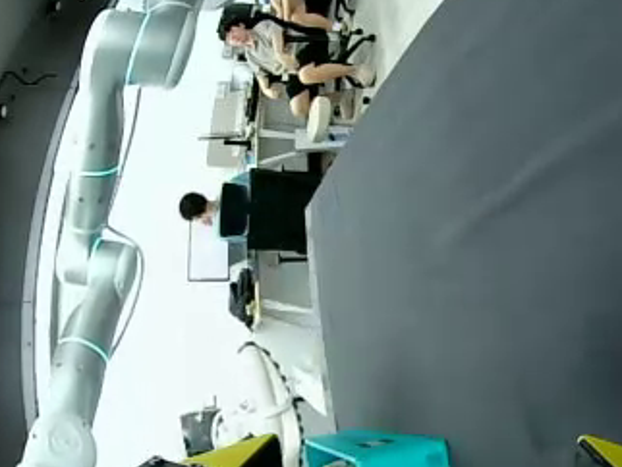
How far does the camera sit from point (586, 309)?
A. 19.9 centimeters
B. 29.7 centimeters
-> B
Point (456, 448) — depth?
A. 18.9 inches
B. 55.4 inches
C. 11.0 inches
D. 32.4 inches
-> A
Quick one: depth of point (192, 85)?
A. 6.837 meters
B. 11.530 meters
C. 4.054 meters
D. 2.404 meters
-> C
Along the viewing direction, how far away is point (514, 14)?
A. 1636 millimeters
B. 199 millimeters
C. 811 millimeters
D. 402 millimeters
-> D
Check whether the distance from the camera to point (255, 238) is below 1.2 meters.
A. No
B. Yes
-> A
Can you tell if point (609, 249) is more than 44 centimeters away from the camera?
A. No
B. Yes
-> A
